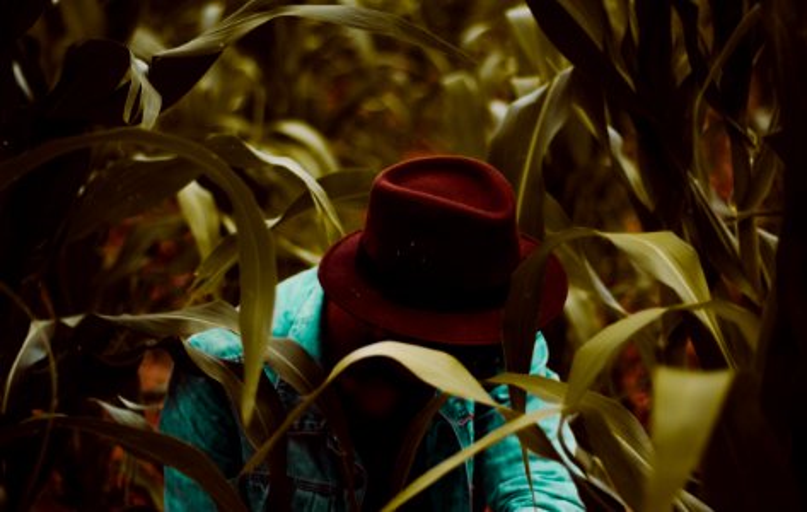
Give an estimate of the distance between the hat brim at pixel <420, 318> and the hat band at pixel <429, 289>. A rough figure will do.
Answer: Approximately 4 centimeters.
What depth would a depth sensor at the camera report for the hat band? A rough figure will do.
Answer: Looks like 192 centimeters.
How far does the camera sit from the hat brim? A rough figure will do.
Answer: I'd say 190 centimeters.
